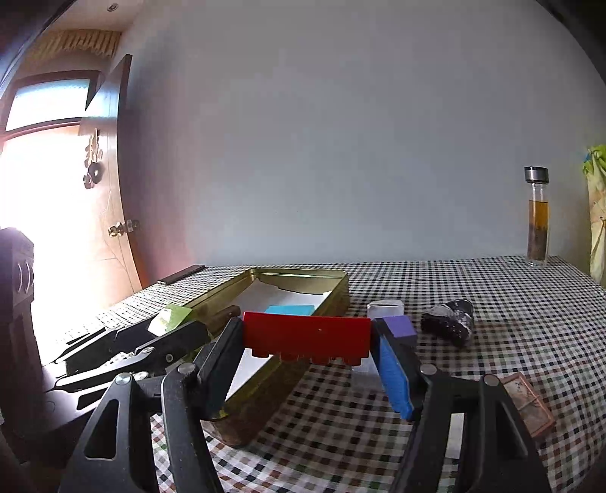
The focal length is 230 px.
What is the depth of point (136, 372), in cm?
8.3
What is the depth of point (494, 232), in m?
0.402
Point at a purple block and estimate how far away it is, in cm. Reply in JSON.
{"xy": [400, 325], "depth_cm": 20.2}
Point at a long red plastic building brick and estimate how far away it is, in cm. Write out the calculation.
Position in the image: (320, 339)
Opposite edges: (304, 358), (307, 316)
Size in the image = √((307 − 304)² + (358 − 316)²) = 42 px
Real size ≈ 1.9 cm
Distance from the camera = focal length × real size / size in the image = 230 × 1.9 / 42 = 10.4 cm
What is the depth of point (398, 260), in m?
0.518
